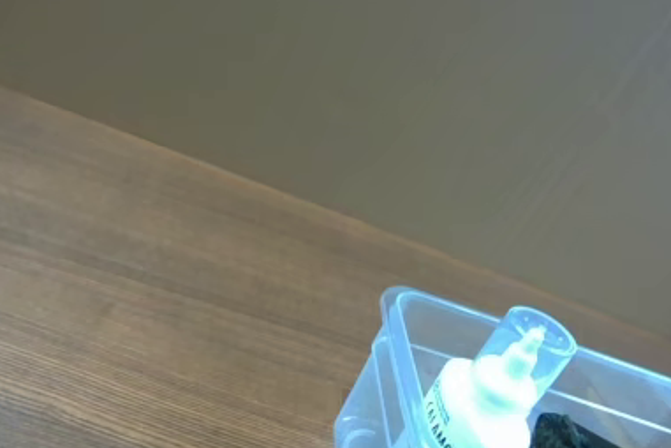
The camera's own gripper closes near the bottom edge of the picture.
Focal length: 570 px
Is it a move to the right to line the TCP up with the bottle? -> Yes
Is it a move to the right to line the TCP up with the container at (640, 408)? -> Yes
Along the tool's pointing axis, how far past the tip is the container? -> 0.185m
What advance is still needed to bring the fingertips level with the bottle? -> 0.107m
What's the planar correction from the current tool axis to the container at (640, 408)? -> 0.225m to the right and 0.162m down
